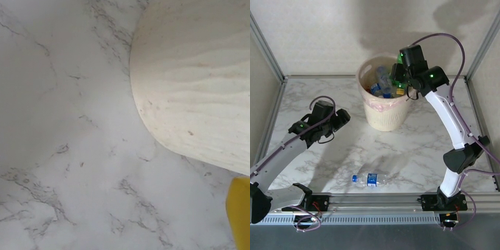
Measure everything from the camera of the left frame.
Is the bin at (244, 79) inside 10 cm of the manipulator's finger tips? Reply YES or NO.
NO
